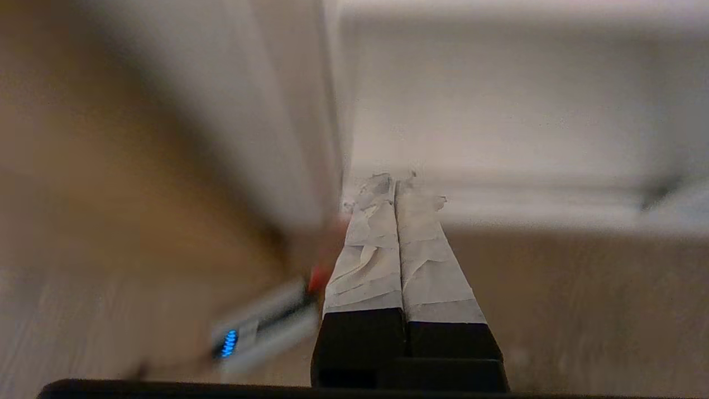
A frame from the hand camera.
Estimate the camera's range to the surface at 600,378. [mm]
I'd estimate 741 mm.
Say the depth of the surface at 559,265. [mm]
Estimated at 829 mm.
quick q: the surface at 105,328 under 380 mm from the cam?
Nope
